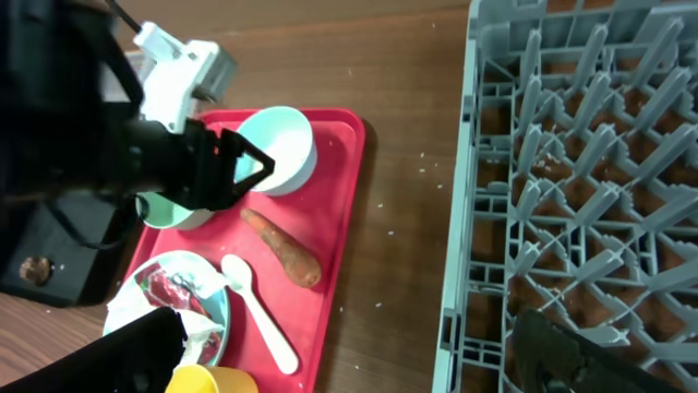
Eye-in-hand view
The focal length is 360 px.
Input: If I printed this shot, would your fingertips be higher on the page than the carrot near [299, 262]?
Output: No.
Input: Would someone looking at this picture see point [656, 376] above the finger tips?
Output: No.
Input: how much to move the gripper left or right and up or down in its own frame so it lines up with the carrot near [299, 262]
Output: Move 51mm to the left and 152mm down.
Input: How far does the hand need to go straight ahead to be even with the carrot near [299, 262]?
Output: Something like 244mm.
